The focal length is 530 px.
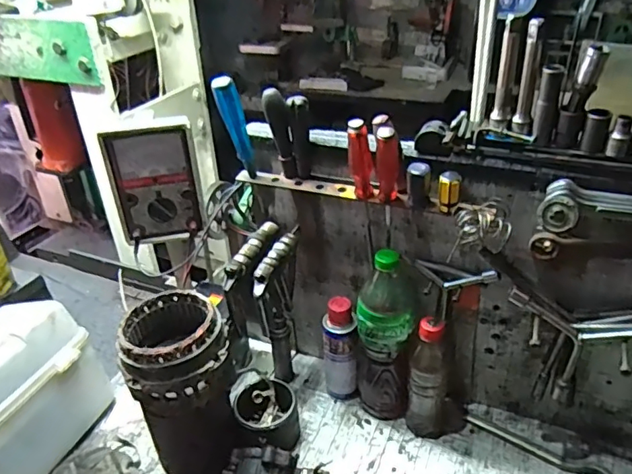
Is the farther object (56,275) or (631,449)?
(56,275)

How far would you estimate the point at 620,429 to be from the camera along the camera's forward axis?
2.285 ft

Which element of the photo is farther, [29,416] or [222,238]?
[222,238]

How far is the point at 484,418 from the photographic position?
766mm

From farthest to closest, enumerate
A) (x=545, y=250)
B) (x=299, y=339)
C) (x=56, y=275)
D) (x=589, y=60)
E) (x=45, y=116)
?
(x=45, y=116) → (x=56, y=275) → (x=299, y=339) → (x=545, y=250) → (x=589, y=60)

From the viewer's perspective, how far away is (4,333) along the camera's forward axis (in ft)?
2.394

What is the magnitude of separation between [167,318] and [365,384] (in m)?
0.301

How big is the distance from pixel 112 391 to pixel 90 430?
66mm

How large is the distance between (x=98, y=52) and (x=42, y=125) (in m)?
0.466

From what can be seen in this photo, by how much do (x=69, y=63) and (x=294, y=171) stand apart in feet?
2.001

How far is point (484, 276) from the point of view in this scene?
63.6cm

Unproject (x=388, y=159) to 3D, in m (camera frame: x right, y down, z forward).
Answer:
(0.080, -0.084, 0.579)

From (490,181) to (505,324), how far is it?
0.208 m

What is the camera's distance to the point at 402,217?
670 mm

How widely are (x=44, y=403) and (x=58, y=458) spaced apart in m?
0.084

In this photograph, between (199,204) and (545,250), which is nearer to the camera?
(545,250)

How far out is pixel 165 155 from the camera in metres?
0.728

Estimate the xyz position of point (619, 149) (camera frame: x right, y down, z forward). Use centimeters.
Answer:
(29.6, -8.6, 51.5)

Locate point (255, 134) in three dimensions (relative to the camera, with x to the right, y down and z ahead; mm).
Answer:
(-79, -134, 693)

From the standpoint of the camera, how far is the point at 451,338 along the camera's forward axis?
0.740 meters

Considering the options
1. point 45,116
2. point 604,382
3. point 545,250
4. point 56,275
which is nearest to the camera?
point 545,250

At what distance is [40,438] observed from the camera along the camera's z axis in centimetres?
70.4

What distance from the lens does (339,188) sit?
2.141 feet
